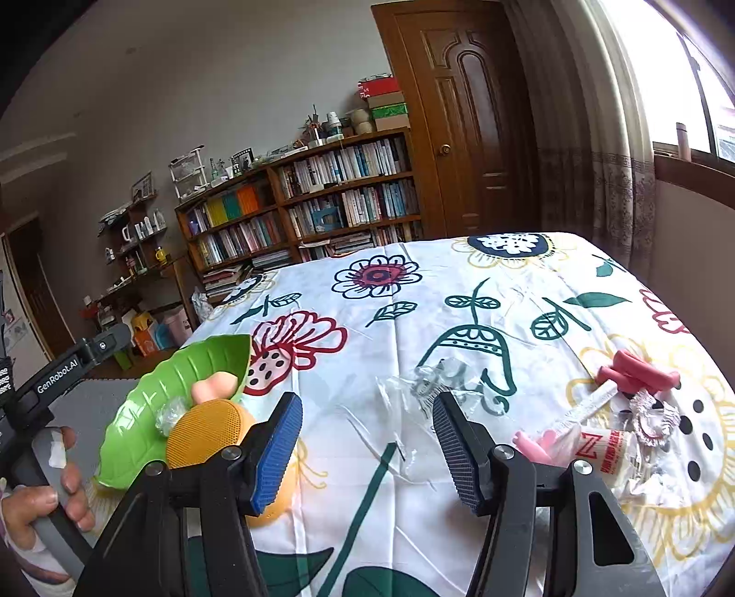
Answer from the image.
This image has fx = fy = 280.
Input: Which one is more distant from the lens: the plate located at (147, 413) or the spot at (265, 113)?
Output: The spot at (265, 113)
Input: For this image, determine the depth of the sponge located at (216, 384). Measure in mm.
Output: 266 millimetres
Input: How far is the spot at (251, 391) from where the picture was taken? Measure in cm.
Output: 28.8 centimetres
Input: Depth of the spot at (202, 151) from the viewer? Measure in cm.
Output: 146.5 centimetres
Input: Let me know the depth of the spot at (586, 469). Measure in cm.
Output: 5.8 centimetres
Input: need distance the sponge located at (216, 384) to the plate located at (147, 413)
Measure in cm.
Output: 12.2 centimetres
